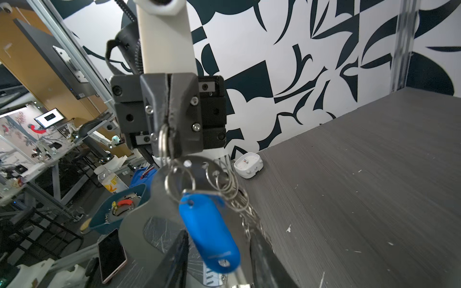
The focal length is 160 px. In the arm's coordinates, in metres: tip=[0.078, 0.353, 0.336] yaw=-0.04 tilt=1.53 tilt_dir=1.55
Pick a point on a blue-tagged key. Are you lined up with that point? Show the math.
Blue-tagged key: pixel (205, 225)
Going straight down, the gripper lands: below the image
Gap right in the image ~ 0.004 m
Gap up in the image ~ -0.010 m, after correcting for the viewing angle (in raw pixels, the point is above the landing spot)
Image right, in the arm's axes = (cos(yaw), sin(yaw)) = (cos(-0.04), sin(-0.04)) = (0.999, -0.040)
Image up, in the arm's axes = (-sin(yaw), cos(yaw)) = (0.040, 0.999)
Move = gap right * image right + gap up * image up = 0.004 * (0.999, -0.040) + (-0.010) * (0.040, 0.999) = (0.004, -0.010) m
Target = tip + move = (0.078, 0.353) + (0.004, -0.010) = (0.082, 0.343) m
Distance to move = sqrt(0.004**2 + (-0.010)**2) = 0.011 m
Lined up (within 0.02 m)? 0.011 < 0.02, so yes
